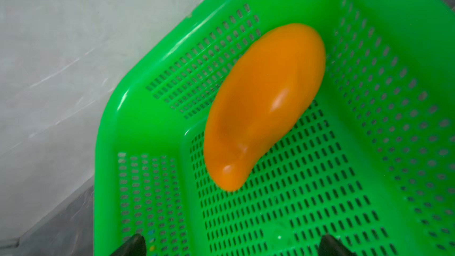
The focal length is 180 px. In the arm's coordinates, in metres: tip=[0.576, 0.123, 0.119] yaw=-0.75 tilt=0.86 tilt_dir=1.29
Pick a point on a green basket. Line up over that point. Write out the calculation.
Green basket: at (403, 105)
Where the gripper would land: (280, 221)
Gap right in the picture ≈ 0.093 m
Gap up in the picture ≈ 0.073 m
Picture right, in the arm's axes = (cos(yaw), sin(yaw)) = (cos(-0.75), sin(-0.75)) = (0.732, -0.682)
Picture up, in the arm's axes = (-sin(yaw), cos(yaw)) = (0.682, 0.732)
Move = gap right * picture right + gap up * picture up = 0.093 * (0.732, -0.682) + 0.073 * (0.682, 0.732) = (0.118, -0.010) m
Goal = tip + move = (0.576, 0.123) + (0.118, -0.010) = (0.694, 0.113) m
Length of the move = sqrt(0.118^2 + (-0.010)^2) = 0.118 m
Lined up before moving (within 0.02 m)? 0.118 >= 0.02, so no
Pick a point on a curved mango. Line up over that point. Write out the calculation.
Curved mango: at (262, 105)
Where the gripper would land: (280, 221)
Gap right in the picture ≈ 0.009 m (measured parallel to the ground, though from here the point appears left of the landing spot)
Gap up in the picture ≈ 0.085 m
Picture right, in the arm's axes = (cos(yaw), sin(yaw)) = (cos(-0.75), sin(-0.75)) = (0.732, -0.682)
Picture up, in the arm's axes = (-sin(yaw), cos(yaw)) = (0.682, 0.732)
Move = gap right * picture right + gap up * picture up = 0.009 * (0.732, -0.682) + 0.085 * (0.682, 0.732) = (0.065, 0.056) m
Goal = tip + move = (0.576, 0.123) + (0.065, 0.056) = (0.641, 0.179) m
Length of the move = sqrt(0.065^2 + 0.056^2) = 0.086 m
Lined up before moving (within 0.02 m)? 0.086 >= 0.02, so no
